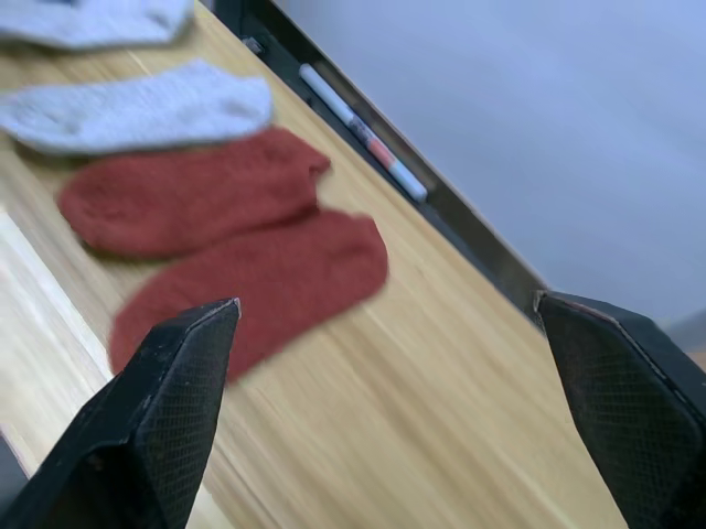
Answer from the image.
Prompt: Report the depth value at the red socks near (242, 237). Report lengths in cm.
Response: Its depth is about 30.0 cm.

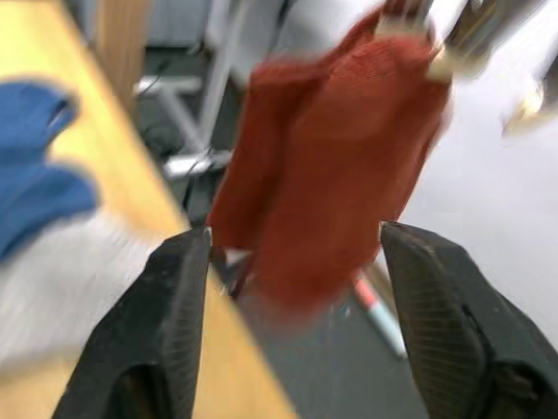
Prompt: Report the depth value at the surface at (174, 387). Report lengths in cm.
Response: Its depth is about 6.3 cm.

